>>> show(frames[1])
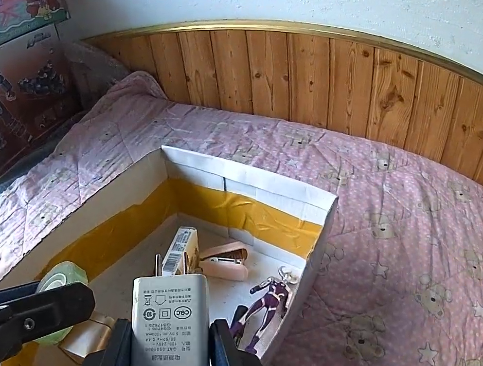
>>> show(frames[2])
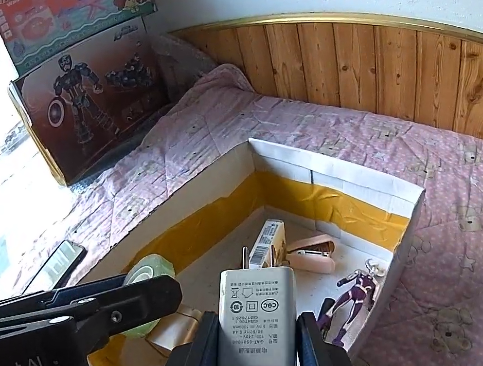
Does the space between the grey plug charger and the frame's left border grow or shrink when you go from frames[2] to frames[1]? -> Shrink
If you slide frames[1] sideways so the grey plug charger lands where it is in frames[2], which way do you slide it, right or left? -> Right
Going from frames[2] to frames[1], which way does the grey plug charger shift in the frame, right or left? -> Left
